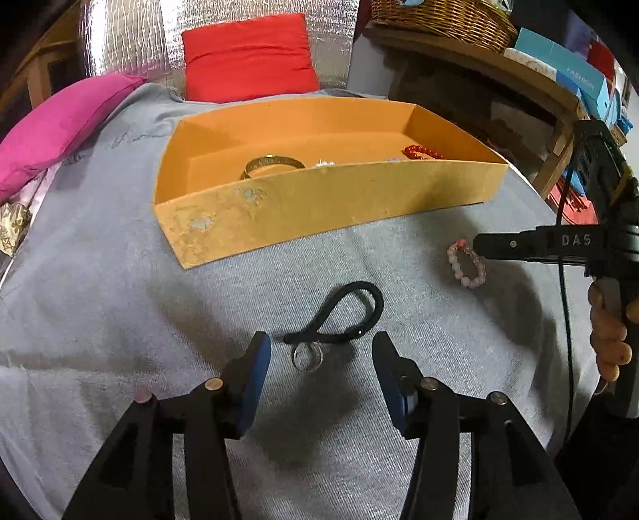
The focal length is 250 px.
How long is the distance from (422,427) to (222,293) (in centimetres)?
14.5

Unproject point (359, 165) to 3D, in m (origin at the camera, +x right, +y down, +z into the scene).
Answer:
(0.028, -0.074, 0.154)

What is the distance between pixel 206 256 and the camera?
166 mm

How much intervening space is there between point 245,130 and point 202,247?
0.664ft

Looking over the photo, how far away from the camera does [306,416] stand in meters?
0.120

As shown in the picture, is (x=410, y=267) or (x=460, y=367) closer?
(x=460, y=367)

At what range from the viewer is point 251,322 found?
151 millimetres

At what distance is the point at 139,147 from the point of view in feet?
0.960

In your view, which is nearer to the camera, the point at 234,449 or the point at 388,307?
the point at 234,449

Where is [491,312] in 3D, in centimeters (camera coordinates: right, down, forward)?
(14.2, 3.1, 16.3)

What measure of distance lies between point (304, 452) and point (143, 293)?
0.527 feet

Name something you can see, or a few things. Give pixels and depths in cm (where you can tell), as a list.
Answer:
- orange box (320, 200): 16.8 cm
- pink bead bracelet (467, 264)
- black cord (352, 312)
- grey cloth (120, 280): 15.9 cm
- small ring (306, 358)

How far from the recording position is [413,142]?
0.337 metres

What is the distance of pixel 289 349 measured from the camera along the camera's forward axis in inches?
5.62

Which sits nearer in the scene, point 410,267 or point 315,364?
point 315,364

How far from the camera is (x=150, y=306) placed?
0.492ft

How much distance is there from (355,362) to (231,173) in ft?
0.754

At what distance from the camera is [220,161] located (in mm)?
261
